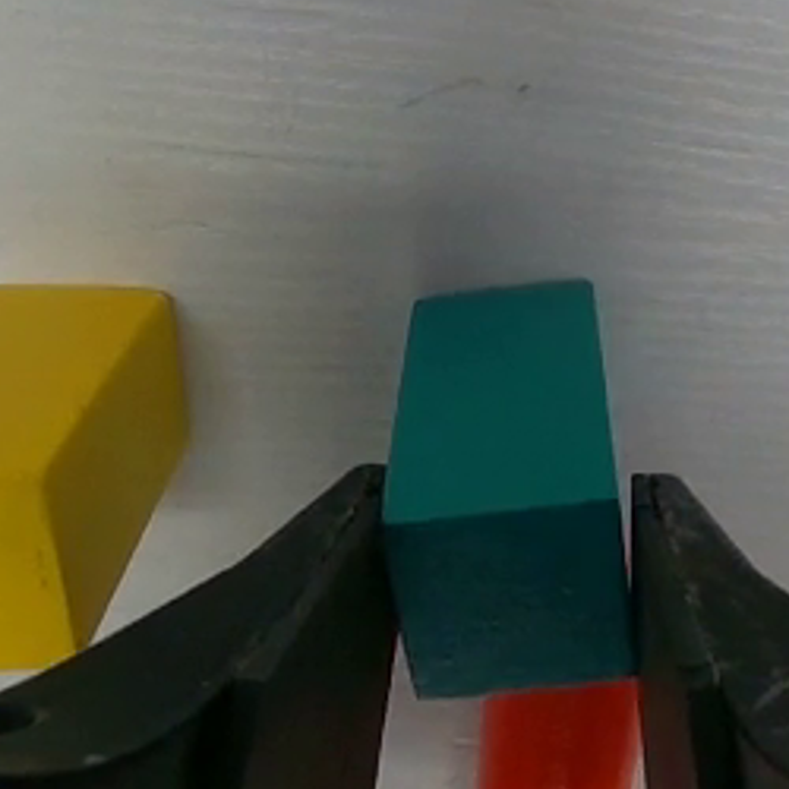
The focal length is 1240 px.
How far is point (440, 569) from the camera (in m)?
0.13
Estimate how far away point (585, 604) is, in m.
0.13
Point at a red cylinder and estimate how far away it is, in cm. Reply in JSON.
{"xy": [557, 771], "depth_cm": 17.9}
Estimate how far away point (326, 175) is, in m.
0.16
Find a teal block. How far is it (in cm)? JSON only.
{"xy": [500, 487], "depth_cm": 12.9}
